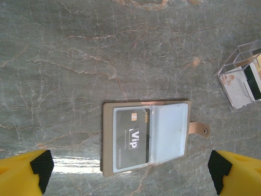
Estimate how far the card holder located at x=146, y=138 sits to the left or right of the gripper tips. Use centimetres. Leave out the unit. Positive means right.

2.4

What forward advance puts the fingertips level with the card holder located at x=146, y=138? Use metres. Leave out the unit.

0.124

